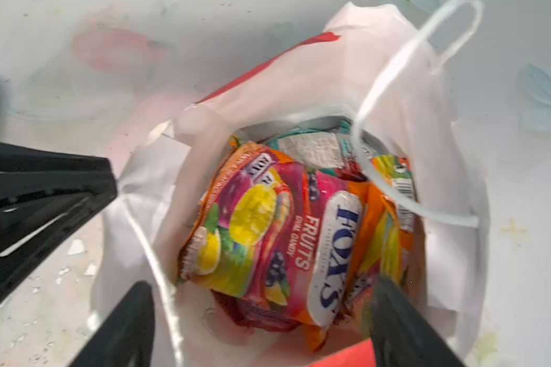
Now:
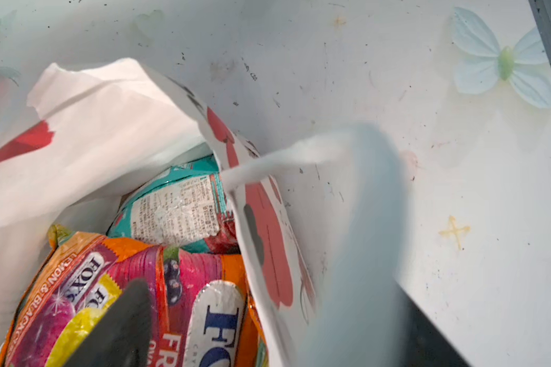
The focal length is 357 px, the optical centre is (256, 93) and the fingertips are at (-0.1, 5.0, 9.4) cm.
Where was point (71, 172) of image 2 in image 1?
[259, 102]
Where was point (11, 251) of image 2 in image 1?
[218, 136]
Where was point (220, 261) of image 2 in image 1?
[346, 183]
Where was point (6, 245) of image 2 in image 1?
[218, 130]
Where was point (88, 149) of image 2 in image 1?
[273, 87]
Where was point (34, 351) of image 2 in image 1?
[229, 198]
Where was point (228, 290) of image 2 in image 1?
[353, 198]
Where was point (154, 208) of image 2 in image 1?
[295, 143]
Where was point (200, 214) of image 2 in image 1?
[330, 153]
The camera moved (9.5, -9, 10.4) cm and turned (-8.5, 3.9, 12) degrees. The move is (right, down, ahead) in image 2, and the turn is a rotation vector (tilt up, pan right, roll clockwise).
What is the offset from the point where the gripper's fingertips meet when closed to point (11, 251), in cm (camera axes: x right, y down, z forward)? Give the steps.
Same point in image 1: (218, 136)
Lens distortion: small
With the camera's turn undone = (218, 136) rotated by (8.5, -3.9, -12) degrees = (198, 93)
Shift in x = 198 − 11 = 187 px
Pixels from centre = 198 − 256 = -58 px
Depth = (focal length × move right − pixels from centre × move ahead) ÷ shift = (357 × 9.5 − (-58) × 10.4) ÷ 187 = (3391.5 − (-603.2)) ÷ 187 = 3994.7 ÷ 187 = 21.4 cm
Right of the camera ≈ -14.8 cm
Down from the camera ≈ 8.9 cm
Offset = (right, down, depth) − fingertips = (-14.8, 8.9, 21.4) − (-0.1, 5.0, 9.4) = (-14.7, 3.9, 12.0) cm
Would closing now pinch that exact spot? no
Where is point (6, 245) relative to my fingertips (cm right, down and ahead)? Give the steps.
Same point in image 1: (218, 130)
Lens distortion: small
With the camera's turn undone = (218, 130) rotated by (8.5, -3.9, -12) degrees = (197, 87)
Shift in x = 197 − 6 = 191 px
Pixels from centre = 197 − 256 = -59 px
Depth = (focal length × move right − pixels from centre × move ahead) ÷ shift = (357 × 9.5 − (-59) × 10.4) ÷ 191 = (3391.5 − (-613.6)) ÷ 191 = 4005.1 ÷ 191 = 21.0 cm
Right of the camera ≈ -14.8 cm
Down from the camera ≈ 8.3 cm
Offset = (right, down, depth) − fingertips = (-14.8, 8.3, 21.0) − (-0.1, 5.0, 9.4) = (-14.7, 3.3, 11.6) cm
Would closing now pinch that exact spot? no
